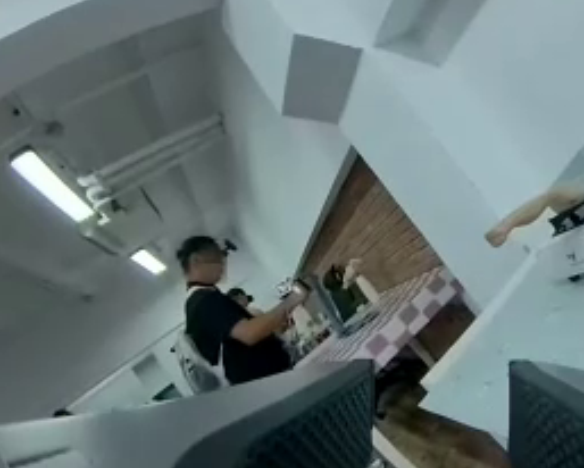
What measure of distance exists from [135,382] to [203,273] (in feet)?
12.63

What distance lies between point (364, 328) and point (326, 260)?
4.538 ft

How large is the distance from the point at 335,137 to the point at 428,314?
0.83m

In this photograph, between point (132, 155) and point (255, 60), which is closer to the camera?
point (255, 60)

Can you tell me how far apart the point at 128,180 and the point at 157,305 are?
93.55 inches

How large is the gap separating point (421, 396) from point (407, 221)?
128.2 centimetres

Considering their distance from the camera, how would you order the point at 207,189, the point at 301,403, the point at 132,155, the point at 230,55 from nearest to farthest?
the point at 301,403, the point at 230,55, the point at 132,155, the point at 207,189

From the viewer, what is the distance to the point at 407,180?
1015mm

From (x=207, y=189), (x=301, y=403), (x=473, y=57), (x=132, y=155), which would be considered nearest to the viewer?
(x=301, y=403)

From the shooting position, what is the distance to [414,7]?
2.518ft

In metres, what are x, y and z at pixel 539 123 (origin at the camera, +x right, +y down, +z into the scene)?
(0.599, -0.277, 0.664)

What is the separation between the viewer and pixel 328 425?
0.320 ft

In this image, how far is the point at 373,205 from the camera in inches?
65.82

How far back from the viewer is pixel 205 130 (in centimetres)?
315.0

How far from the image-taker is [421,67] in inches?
33.54

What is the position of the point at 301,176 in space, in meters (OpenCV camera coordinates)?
(0.045, -0.336, 2.033)

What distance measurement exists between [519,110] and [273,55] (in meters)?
0.76

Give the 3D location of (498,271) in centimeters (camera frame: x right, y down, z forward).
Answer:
(57.7, 12.2, 85.5)

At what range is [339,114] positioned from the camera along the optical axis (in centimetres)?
116.5

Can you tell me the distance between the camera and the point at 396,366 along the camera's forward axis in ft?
8.40

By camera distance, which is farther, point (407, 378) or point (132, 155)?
point (132, 155)

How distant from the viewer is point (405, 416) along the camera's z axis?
1.95m

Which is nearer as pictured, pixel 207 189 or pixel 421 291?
pixel 421 291
